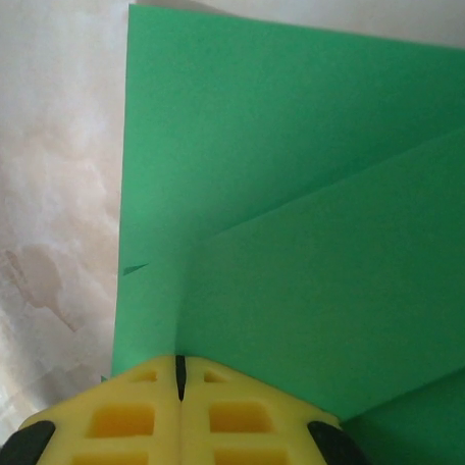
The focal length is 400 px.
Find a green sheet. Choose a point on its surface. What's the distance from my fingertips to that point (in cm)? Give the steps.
Where the fingertips would meet: at (184, 377), depth ≈ 9.3 cm
Green sheet: at (314, 211), depth ≈ 6.2 cm
Forward = object depth − fingertip depth = 6.2 − 9.3 = -3.1 cm
Right of the fingertips ≈ 2.0 cm
Down from the fingertips ≈ -3.7 cm
Distance = √(forward² + right² + down²) = √((-3.1)² + 2.0² + (-3.7)²) = 5.2 cm
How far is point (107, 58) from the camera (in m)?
0.083
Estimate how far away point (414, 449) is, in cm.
6.2
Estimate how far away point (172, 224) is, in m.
0.084
